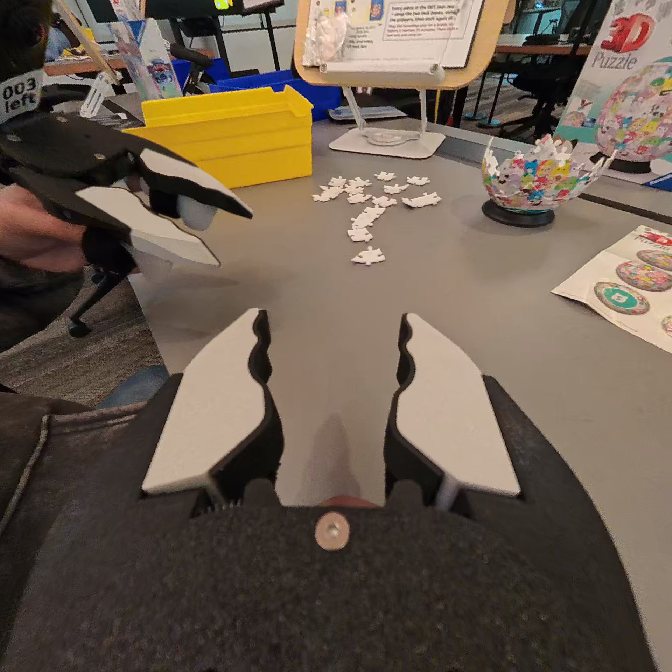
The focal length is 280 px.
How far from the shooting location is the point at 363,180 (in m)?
0.49

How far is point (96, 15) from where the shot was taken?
7.756ft

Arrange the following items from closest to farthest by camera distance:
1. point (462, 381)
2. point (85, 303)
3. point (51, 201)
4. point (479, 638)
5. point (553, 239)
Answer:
point (479, 638) < point (462, 381) < point (51, 201) < point (553, 239) < point (85, 303)

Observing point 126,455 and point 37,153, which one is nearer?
point 126,455

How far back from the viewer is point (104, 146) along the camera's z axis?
20.6cm

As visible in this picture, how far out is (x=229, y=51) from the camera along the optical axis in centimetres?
359.0

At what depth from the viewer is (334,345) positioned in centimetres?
25.4

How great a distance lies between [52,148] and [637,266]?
1.716ft

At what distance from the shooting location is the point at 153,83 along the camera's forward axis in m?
0.79

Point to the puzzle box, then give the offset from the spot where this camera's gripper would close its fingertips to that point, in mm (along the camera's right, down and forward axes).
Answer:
(629, 91), offset (415, -336, 256)

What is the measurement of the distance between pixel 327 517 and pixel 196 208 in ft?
0.94

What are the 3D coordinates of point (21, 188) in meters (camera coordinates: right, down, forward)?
(-0.227, -0.106, 0.204)

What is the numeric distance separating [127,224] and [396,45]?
0.54m

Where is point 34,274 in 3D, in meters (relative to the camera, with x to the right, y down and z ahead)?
(-0.277, -0.057, 0.259)

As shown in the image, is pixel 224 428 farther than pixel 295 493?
No

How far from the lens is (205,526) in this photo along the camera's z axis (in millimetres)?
49

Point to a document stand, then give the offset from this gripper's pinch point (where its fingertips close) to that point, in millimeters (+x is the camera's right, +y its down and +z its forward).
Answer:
(382, 72), offset (76, -420, 318)

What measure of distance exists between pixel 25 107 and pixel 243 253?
199 mm

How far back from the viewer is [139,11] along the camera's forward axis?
1.40 meters

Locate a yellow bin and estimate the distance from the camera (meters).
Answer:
(232, 134), 0.434 meters
